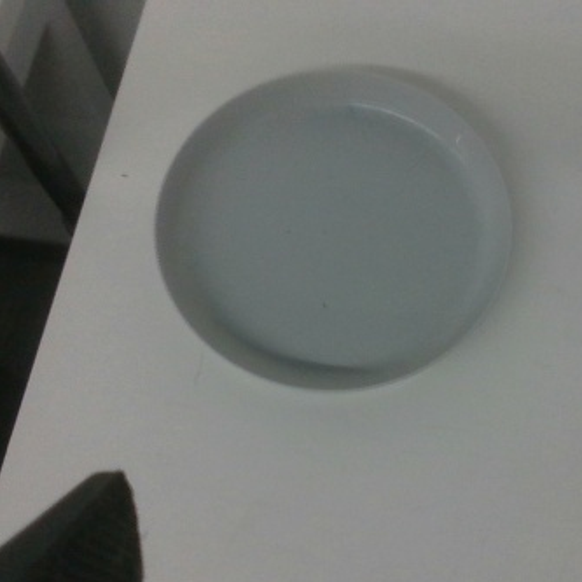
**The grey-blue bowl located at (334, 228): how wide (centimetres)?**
roughly 18.3 centimetres

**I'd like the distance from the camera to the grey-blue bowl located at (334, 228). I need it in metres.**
The camera is 0.420 metres from the grey-blue bowl located at (334, 228).

